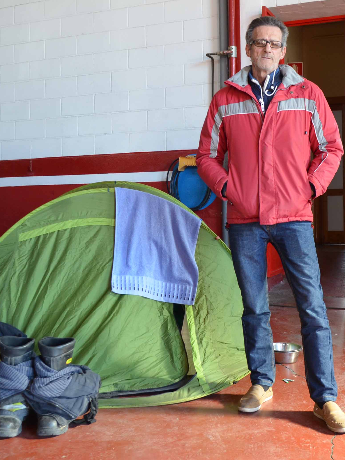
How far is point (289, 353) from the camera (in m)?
2.93
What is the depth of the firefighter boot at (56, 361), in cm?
213.7
